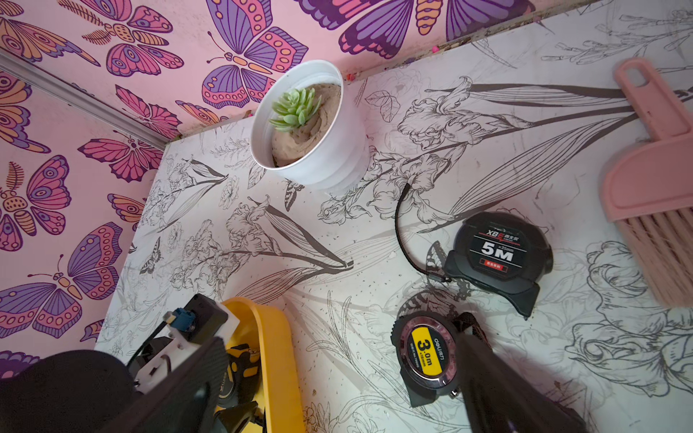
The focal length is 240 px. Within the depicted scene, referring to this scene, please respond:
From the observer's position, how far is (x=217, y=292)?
0.415m

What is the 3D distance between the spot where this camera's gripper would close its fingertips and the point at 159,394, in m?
0.058

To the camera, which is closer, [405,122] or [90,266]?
[405,122]

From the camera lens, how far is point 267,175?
440 millimetres

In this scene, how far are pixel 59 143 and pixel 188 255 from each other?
0.447 metres

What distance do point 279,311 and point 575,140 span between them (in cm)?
36.2

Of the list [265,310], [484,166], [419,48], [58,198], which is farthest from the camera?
[58,198]

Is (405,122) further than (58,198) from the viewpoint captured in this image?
No

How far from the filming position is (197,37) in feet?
1.368

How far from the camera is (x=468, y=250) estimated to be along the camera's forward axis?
0.688 feet

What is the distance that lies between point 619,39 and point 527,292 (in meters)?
0.250

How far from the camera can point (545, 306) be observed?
0.673 ft

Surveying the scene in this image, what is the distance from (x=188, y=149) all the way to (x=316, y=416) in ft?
2.056

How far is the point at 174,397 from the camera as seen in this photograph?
0.227ft

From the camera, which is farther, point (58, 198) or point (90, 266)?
point (90, 266)

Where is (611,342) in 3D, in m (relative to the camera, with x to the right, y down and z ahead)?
(0.202, 0.091, 0.181)

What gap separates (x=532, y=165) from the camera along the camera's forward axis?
0.784 feet

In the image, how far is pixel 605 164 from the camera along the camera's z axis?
8.36 inches

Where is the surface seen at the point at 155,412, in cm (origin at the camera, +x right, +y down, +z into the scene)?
(-4.8, 4.8, 6.3)

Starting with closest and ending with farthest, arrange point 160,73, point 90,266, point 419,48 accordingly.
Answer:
point 419,48 → point 160,73 → point 90,266

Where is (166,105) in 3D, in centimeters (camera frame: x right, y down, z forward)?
(-43.4, -24.7, 60.6)

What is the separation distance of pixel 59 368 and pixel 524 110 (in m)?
0.402

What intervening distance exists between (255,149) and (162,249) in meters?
0.423

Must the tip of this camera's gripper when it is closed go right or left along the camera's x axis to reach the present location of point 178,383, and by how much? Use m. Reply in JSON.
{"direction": "left", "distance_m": 0.048}

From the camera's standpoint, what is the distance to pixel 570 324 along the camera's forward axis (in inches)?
7.66

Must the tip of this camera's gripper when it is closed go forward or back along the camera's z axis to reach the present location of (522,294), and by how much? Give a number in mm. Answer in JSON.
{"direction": "forward", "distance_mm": 92}

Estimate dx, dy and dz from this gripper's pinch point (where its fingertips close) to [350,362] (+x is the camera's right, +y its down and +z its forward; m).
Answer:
(0.011, 0.105, 0.176)
